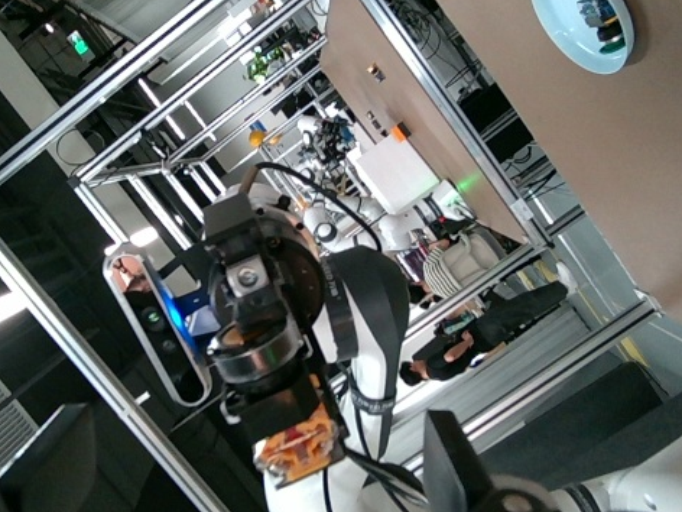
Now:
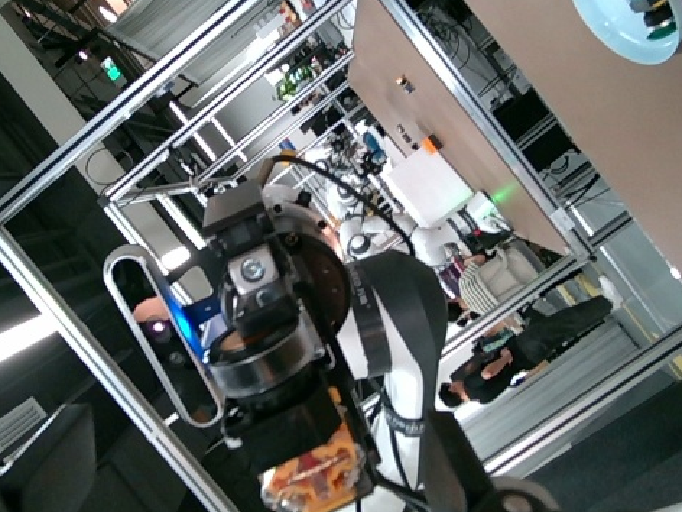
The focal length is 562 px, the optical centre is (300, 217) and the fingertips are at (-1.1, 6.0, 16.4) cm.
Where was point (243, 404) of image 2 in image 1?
[240, 388]
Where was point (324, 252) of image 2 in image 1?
[302, 253]
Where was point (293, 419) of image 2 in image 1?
[281, 401]
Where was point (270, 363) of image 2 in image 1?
[265, 356]
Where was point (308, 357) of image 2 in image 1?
[294, 351]
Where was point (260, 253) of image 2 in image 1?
[254, 262]
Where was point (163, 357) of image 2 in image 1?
[157, 345]
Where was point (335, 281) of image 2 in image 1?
[312, 279]
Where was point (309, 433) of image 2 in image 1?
[294, 411]
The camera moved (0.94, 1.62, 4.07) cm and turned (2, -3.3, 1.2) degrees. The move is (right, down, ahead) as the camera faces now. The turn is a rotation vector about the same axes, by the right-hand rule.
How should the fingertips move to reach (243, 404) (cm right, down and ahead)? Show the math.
Same point in image 1: (240, 388)
Lens distortion: small
With the camera's turn undone = (240, 388) rotated by (-2, 3.3, -1.2) degrees = (276, 410)
Disparity in x = 276 - 243 = 33 px
Pixels from centre = 276 - 300 = -24 px
Depth = (focal length * move right - pixels from centre * move ahead) / disparity = (562 * 0.94 - (-24) * 4.07) / 33 = (528.28 - (-97.68)) / 33 = 625.96 / 33 = 19.0 cm
Right of the camera = (x - centre x) * depth / focal length = (243 - 300) * 19.0 / 562 = -1.9 cm
Down from the camera = (y - centre y) * depth / focal length = (404 - 217) * 19.0 / 562 = 6.3 cm
From the fingertips = (right, down, depth) - fingertips = (-1.9, 6.3, 19.0) - (-1.1, 6.0, 16.4) = (-0.8, 0.3, 2.6) cm
Would the fingertips close on that exact spot? no
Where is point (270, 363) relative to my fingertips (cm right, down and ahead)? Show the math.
Same point in image 1: (265, 356)
Lens distortion: small
With the camera's turn undone = (265, 356) rotated by (-2, 3.3, -1.2) degrees = (300, 377)
Disparity in x = 300 - 270 = 30 px
Pixels from centre = 300 - 300 = 0 px
Depth = (focal length * move right - pixels from centre * move ahead) / disparity = (562 * 0.94 - 0 * 4.07) / 30 = (528.28 - 0) / 30 = 528.28 / 30 = 17.6 cm
Right of the camera = (x - centre x) * depth / focal length = (270 - 300) * 17.6 / 562 = -0.9 cm
Down from the camera = (y - centre y) * depth / focal length = (363 - 217) * 17.6 / 562 = 4.6 cm
From the fingertips = (right, down, depth) - fingertips = (-0.9, 4.6, 17.6) - (-1.1, 6.0, 16.4) = (0.2, -1.4, 1.2) cm
Would the fingertips close on that exact spot? maybe
